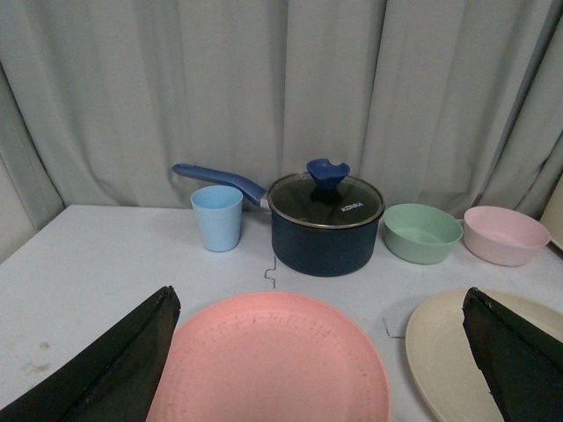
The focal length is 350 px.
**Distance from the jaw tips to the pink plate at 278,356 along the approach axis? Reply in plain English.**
The forward offset of the pink plate at 278,356 from the gripper's fingertips along the tool axis is 17.7 cm.

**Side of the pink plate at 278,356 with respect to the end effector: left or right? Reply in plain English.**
The pink plate at 278,356 is positioned to the gripper's left.

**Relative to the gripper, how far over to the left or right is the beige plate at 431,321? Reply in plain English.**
Seen from the wrist camera, the beige plate at 431,321 is offset from the fingertips by 17.0 cm to the right.

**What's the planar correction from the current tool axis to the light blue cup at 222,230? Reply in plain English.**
The alignment correction needed for the light blue cup at 222,230 in the gripper frame is 9.6 cm to the left and 21.3 cm down.

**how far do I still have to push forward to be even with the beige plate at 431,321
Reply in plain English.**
Measured along the approach axis, the fingertips are short of the beige plate at 431,321 by 21.9 cm.

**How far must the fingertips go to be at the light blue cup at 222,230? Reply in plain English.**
Measured from the fingertips, the light blue cup at 222,230 is 43.5 cm away.

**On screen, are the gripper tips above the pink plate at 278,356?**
Yes.

